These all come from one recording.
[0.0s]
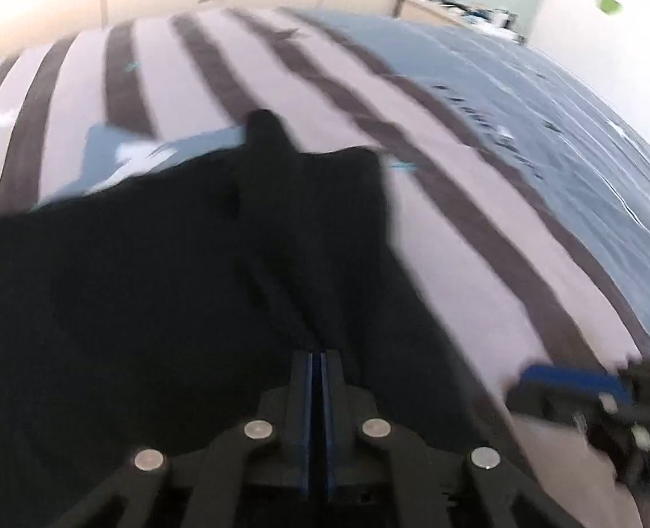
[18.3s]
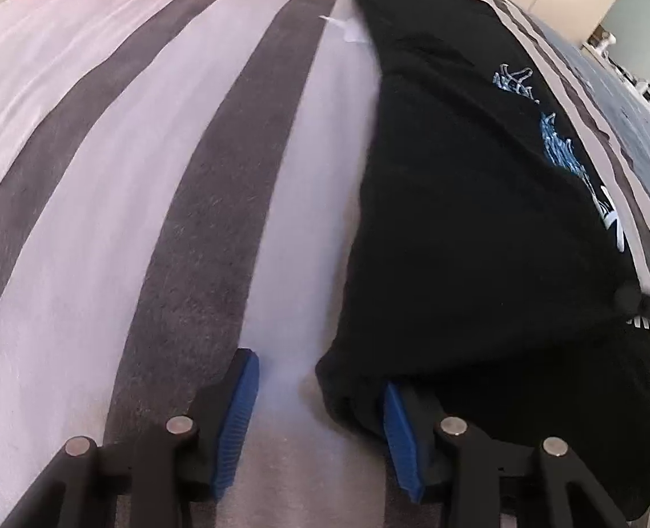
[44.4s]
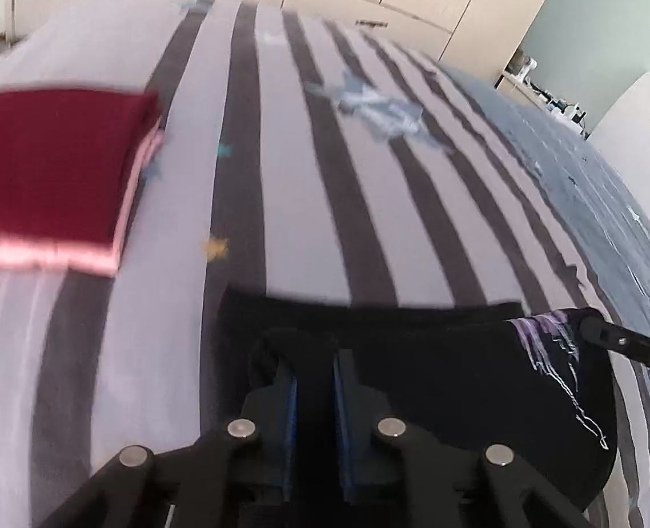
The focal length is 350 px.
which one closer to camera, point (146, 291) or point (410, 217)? point (146, 291)
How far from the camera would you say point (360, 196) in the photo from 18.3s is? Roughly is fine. about 14 centimetres
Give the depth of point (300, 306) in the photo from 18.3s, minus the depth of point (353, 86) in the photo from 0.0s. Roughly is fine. -21 centimetres
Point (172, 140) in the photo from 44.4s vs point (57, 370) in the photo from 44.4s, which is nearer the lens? point (57, 370) in the photo from 44.4s
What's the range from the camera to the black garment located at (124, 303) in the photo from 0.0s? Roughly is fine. about 14 centimetres
